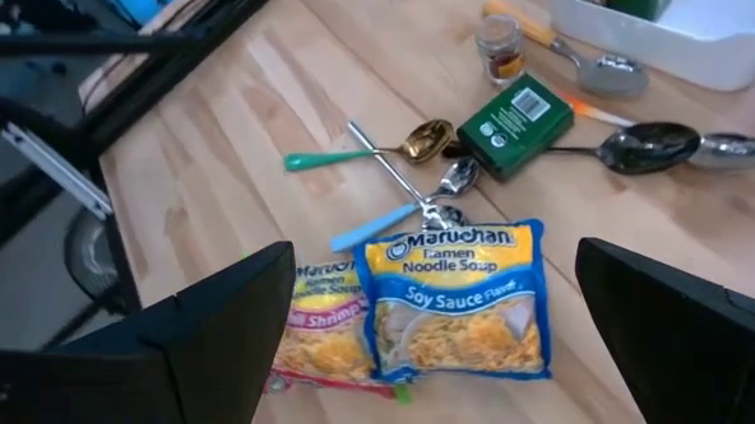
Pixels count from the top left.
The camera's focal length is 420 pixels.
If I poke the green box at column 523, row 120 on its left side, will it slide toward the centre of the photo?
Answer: no
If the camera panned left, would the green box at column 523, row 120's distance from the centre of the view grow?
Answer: yes
